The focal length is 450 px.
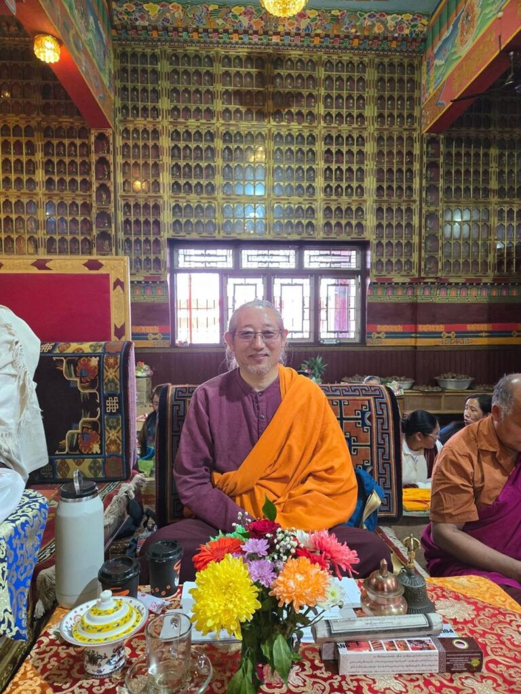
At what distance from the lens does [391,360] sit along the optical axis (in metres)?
5.77

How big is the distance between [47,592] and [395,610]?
1.14 m

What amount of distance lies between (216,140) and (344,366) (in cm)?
321

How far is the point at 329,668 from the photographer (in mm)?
928

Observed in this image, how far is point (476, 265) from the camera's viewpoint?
5.77 metres

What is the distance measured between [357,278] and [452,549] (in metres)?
4.61

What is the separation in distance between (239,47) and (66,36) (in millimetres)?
2359

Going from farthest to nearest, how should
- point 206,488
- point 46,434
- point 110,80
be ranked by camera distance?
point 110,80 > point 46,434 > point 206,488

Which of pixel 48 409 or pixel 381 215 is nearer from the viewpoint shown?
pixel 48 409

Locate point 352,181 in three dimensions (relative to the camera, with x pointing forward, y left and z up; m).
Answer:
(5.64, -1.16, 2.09)

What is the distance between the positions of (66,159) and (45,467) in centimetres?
433

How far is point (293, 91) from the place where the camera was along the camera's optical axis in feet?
18.0

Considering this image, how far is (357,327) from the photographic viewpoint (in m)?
5.88

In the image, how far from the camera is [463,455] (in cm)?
161

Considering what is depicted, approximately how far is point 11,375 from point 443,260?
528 centimetres

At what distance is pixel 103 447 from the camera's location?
221 centimetres

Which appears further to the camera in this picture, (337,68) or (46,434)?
(337,68)

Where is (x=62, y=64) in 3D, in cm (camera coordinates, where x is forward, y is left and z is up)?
(386, 171, 244)

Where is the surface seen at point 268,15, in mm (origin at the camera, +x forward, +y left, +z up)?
(5168, -98, 3824)

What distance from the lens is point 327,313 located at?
19.2ft

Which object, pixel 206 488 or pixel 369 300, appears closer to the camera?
pixel 206 488

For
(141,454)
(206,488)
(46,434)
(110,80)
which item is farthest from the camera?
(110,80)

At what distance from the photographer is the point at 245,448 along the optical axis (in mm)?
1734
